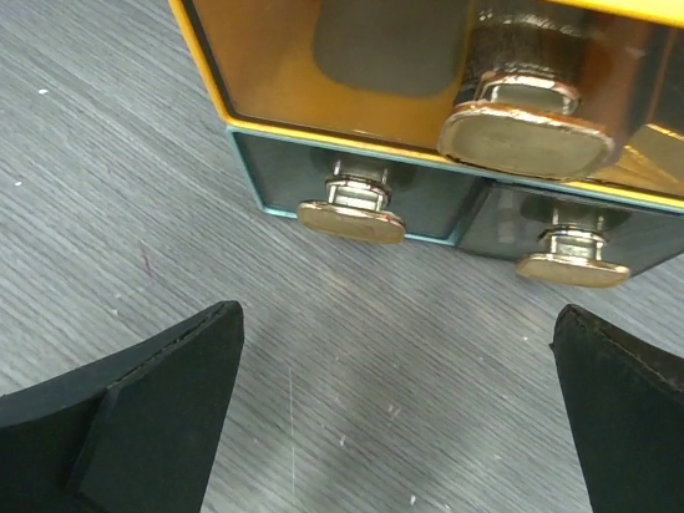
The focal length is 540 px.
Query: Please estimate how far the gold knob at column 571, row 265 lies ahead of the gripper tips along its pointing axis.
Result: The gold knob at column 571, row 265: 33 mm.
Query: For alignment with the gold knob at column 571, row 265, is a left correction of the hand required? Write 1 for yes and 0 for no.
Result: 0
